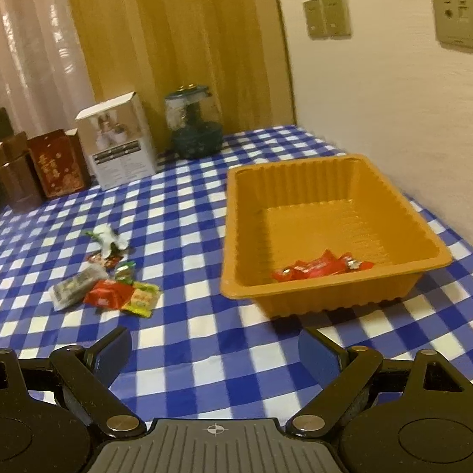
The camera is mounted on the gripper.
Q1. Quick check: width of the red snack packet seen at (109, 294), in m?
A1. 0.03 m.

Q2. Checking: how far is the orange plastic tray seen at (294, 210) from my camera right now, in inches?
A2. 18 in.

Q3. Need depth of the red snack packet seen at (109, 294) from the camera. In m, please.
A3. 0.35 m.

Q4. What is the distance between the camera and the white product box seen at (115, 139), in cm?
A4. 62 cm.

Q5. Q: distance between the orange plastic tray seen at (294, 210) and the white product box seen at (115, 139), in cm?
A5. 41 cm.

